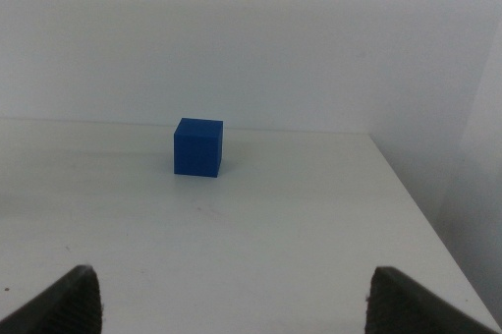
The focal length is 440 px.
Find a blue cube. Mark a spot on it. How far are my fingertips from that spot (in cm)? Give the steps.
Where the fingertips would meet: at (238, 294), depth ≈ 11.9 cm
Blue cube: at (198, 146), depth ≈ 48.9 cm
Forward = object depth − fingertip depth = 48.9 − 11.9 = 37.0 cm
Right of the fingertips ≈ -2.3 cm
Down from the fingertips ≈ -6.4 cm
Total distance = √(forward² + right² + down²) = √(37.0² + (-2.3)² + (-6.4)²) = 37.6 cm
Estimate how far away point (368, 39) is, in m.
0.582
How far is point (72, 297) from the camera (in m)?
0.096
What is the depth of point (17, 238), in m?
0.398
